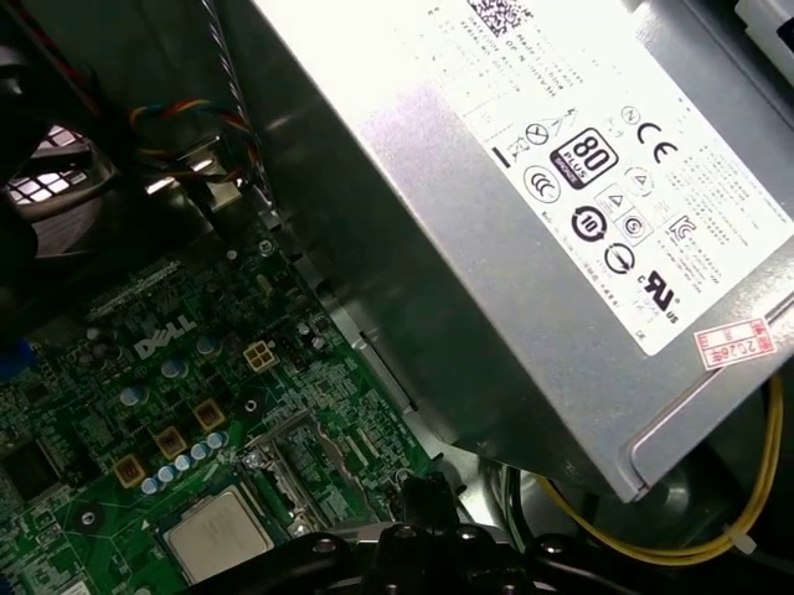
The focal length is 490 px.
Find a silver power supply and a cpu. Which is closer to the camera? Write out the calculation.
Silver power supply: at (558, 211), depth ≈ 8.9 cm
Cpu: at (217, 536), depth ≈ 19.4 cm
Compare the depths: 8.9 < 19.4
Closer: silver power supply
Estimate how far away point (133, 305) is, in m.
0.21
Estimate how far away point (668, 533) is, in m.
0.23
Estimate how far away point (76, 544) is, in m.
0.19
